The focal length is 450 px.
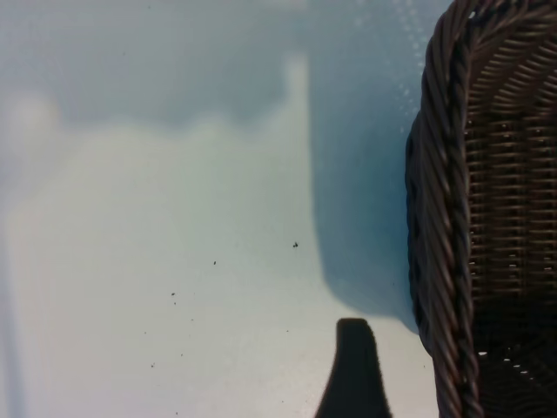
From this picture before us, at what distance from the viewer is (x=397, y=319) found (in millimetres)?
259

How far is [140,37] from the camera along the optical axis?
228 mm

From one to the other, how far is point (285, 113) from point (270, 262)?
80 millimetres

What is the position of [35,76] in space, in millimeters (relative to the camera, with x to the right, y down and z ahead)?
(-121, -59, 220)

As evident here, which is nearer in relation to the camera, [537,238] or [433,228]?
[433,228]

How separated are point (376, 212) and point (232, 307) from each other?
0.095 meters

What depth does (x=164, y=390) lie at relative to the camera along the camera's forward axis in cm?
23.4

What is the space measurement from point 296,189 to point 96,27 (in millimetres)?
129

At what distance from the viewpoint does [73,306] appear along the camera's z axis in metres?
0.222

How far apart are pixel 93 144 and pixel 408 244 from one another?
6.98 inches

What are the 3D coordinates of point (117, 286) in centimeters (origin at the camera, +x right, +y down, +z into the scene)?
(-8.3, 4.4, 22.6)

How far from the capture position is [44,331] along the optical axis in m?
0.220

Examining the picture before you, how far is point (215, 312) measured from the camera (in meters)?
0.237

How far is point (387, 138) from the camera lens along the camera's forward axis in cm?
25.2

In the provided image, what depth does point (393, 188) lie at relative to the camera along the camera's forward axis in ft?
0.835

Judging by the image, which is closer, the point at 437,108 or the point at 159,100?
the point at 437,108

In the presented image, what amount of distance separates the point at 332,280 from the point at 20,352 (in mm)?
160

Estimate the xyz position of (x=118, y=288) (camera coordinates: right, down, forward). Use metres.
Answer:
(-0.083, 0.046, 0.226)

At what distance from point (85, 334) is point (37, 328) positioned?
0.022 meters

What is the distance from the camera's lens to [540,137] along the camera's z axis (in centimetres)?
25.4

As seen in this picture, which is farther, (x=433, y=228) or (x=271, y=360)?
(x=271, y=360)
